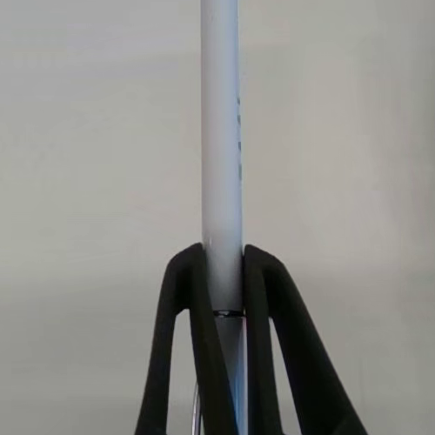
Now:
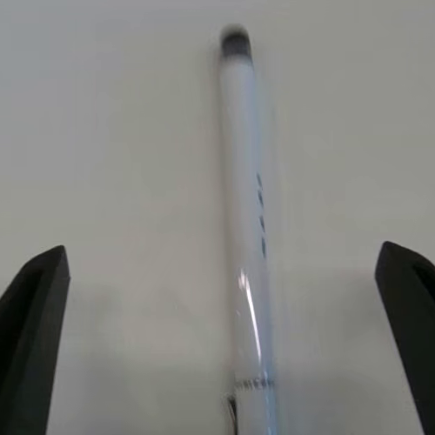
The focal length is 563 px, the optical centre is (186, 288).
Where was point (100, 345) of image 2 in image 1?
[119, 281]
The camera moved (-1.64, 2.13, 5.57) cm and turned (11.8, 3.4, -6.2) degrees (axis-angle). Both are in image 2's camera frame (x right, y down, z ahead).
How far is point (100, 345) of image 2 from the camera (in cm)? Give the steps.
In image 1: (119, 281)
Lens distortion: small
Without the rotation = (119, 281) rotated by (-11.8, -3.4, 6.2) degrees = (78, 389)
Disparity in y = 389 - 345 = 44 px
Pixels from centre = 389 - 288 = 101 px
Depth = (focal length × move down - pixels from centre × move ahead) / disparity = (563 × 2.13 - 101 × 5.57) / 44 = (1199.19 - 562.57) / 44 = 636.62 / 44 = 14.5 cm
